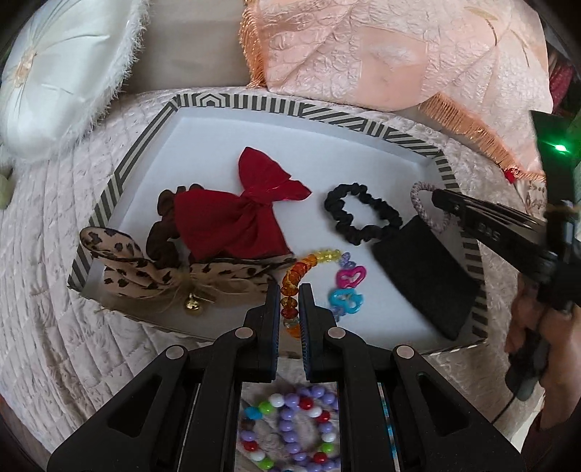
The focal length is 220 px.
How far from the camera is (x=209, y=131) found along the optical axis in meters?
0.217

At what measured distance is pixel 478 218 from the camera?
0.106 meters

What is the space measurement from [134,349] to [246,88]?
36.9 cm

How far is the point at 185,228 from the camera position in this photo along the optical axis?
12.9 cm

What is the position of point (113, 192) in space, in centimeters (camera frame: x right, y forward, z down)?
(-14.4, 14.2, -3.7)

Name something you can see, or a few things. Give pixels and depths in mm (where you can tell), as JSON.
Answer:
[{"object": "white round cushion", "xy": [62, 65]}, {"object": "black pouch", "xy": [425, 276], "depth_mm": 148}, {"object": "black scrunchie", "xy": [360, 214], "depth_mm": 194}, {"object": "striped-rim white tray", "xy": [203, 102], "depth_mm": 208}, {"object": "red bow", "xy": [247, 214], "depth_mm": 151}, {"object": "peach fringed blanket", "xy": [381, 55]}]

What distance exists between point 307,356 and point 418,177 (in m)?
0.252

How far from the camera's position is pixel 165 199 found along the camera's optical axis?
0.153 meters

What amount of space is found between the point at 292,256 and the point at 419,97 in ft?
1.068

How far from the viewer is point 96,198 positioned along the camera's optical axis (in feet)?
0.556

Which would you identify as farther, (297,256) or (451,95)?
(451,95)

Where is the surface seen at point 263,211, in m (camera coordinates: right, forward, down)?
(-0.017, 0.154, -0.018)

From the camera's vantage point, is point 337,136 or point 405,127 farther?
point 405,127

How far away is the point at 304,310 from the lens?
0.096 meters

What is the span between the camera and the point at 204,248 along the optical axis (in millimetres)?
132

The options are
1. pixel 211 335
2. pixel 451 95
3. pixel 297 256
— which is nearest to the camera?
pixel 211 335

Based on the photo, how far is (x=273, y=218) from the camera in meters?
0.151

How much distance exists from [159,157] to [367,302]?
0.237 meters
